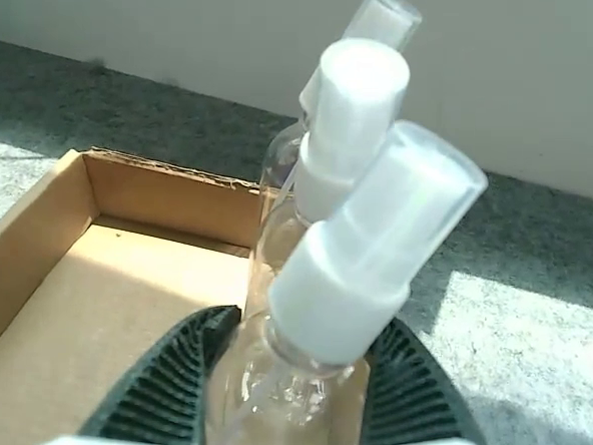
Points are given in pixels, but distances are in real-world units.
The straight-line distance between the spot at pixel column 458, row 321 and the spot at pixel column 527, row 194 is 144 mm.
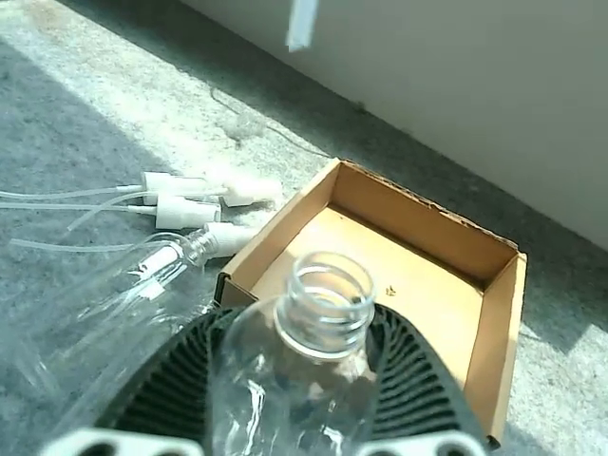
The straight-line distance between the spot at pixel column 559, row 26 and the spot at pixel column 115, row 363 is 409 mm.
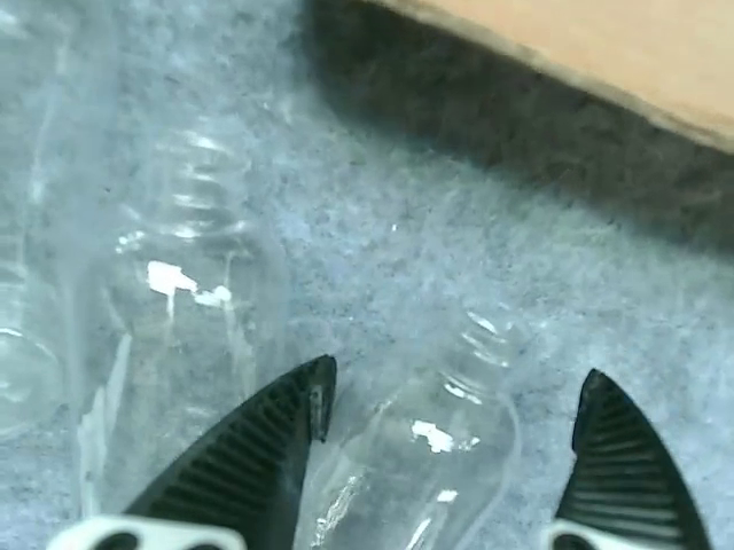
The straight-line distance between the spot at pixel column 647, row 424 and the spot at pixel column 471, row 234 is 52 mm.
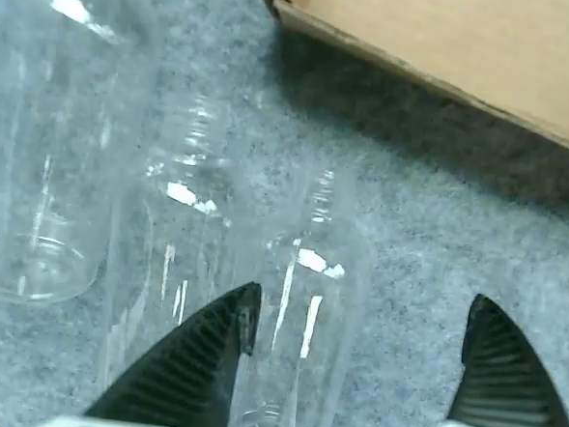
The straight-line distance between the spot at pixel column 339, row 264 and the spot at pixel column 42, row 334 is 123 mm.
